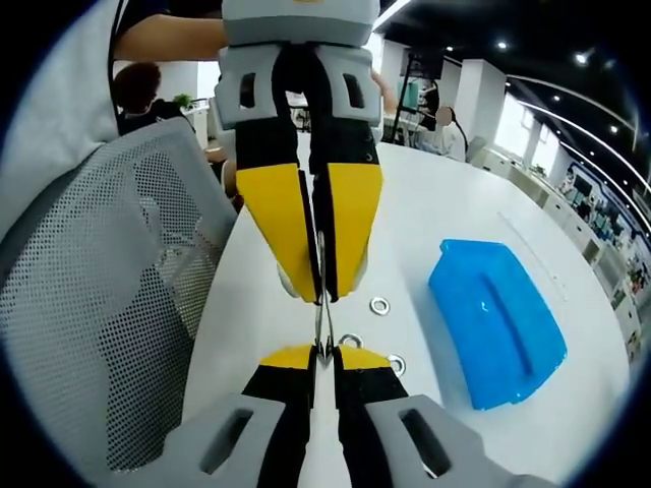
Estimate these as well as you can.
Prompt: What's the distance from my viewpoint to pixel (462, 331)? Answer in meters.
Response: 0.15 m

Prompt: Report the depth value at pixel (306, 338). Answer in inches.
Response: 6 in

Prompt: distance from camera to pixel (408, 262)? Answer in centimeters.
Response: 24 cm

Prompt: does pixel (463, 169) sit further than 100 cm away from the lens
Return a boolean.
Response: false

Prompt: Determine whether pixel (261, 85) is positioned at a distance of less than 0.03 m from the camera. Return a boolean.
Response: false

